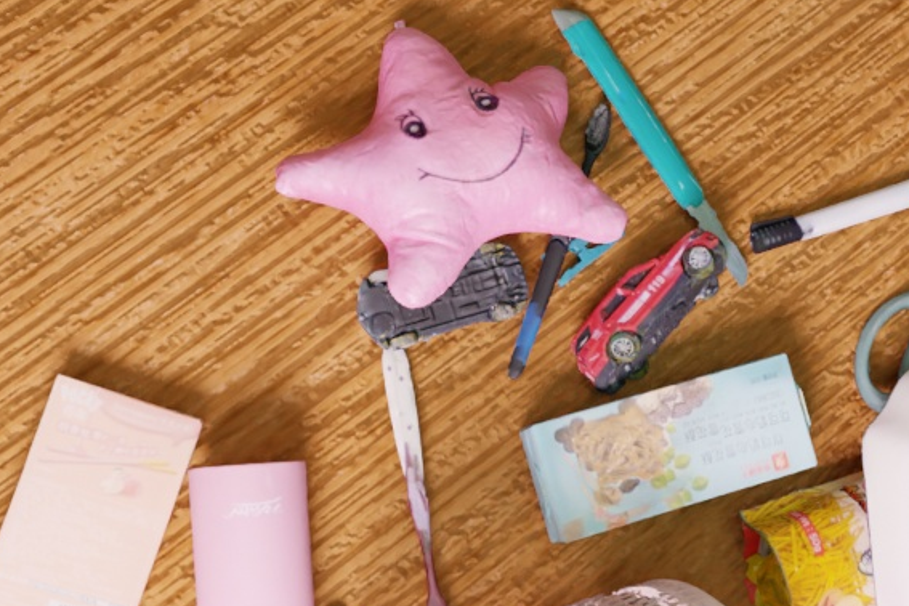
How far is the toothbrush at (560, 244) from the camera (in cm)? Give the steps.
Edge pixels: (607, 102), (517, 378)
Physical size across the line of sight ≈ 17.8 cm
Apparent size = √((607 - 517)² + (378 - 102)²) = 290 px
Focal length ≈ 1470 px
Distance from the camera = focal length × physical size / apparent size = 1470 × 17.8 / 290 = 90.2 cm
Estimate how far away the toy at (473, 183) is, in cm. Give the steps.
Edge pixels: (390, 30), (617, 241)
Physical size across the line of sight ≈ 18.2 cm
Apparent size = √((617 - 390)² + (241 - 30)²) = 310 px
Distance from the camera = focal length × physical size / apparent size = 1470 × 18.2 / 310 = 86.3 cm
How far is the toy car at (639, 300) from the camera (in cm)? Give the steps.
Edge pixels: (712, 233), (584, 377)
Physical size across the line of sight ≈ 11.9 cm
Apparent size = √((712 - 584)² + (377 - 233)²) = 193 px
Distance from the camera = focal length × physical size / apparent size = 1470 × 11.9 / 193 = 90.6 cm
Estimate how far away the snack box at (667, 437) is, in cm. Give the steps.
Edge pixels: (534, 487), (806, 407)
Physical size across the line of sight ≈ 17.6 cm
Apparent size = √((806 - 534)² + (487 - 407)²) = 284 px
Distance from the camera = focal length × physical size / apparent size = 1470 × 17.6 / 284 = 91.1 cm
